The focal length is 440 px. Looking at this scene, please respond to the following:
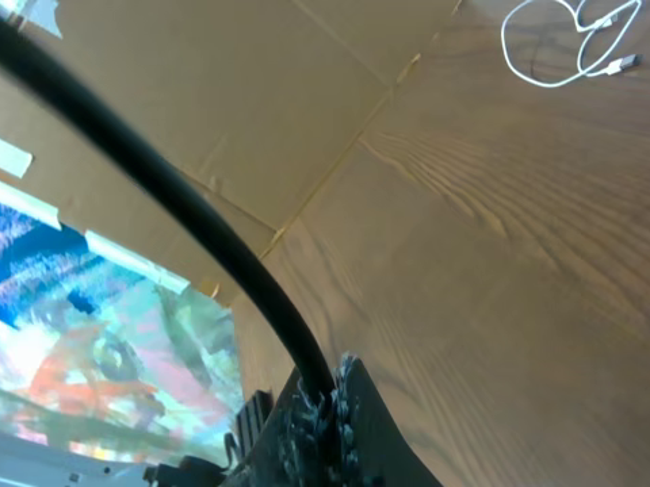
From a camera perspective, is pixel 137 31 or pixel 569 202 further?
pixel 137 31

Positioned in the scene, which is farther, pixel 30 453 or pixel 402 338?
pixel 402 338

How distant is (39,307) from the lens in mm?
898

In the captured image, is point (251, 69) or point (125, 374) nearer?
point (251, 69)

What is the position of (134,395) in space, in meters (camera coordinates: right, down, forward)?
(-0.457, 0.366, 1.043)

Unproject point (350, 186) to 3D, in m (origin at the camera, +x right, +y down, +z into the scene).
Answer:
(0.046, -0.106, 0.814)

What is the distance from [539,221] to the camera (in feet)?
1.425

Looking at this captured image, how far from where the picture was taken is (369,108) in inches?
35.07

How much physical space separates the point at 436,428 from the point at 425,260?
0.659ft

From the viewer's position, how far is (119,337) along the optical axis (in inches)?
38.23

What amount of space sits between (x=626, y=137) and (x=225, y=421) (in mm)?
1077

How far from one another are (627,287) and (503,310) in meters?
0.105

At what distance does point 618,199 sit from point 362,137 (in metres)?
0.569

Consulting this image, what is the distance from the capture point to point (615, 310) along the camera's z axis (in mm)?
336

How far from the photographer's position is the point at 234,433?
2.095ft

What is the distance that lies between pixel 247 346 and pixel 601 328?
0.603 m

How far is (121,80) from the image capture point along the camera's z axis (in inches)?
30.11

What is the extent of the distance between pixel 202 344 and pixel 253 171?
17.13 inches

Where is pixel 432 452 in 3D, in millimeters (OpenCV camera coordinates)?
(97, 188, 396)

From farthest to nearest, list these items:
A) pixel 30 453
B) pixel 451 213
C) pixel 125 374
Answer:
pixel 125 374, pixel 451 213, pixel 30 453

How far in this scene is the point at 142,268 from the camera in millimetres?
915

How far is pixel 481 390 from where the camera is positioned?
0.390m

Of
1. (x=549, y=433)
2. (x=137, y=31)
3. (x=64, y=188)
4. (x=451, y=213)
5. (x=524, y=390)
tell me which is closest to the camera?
(x=549, y=433)
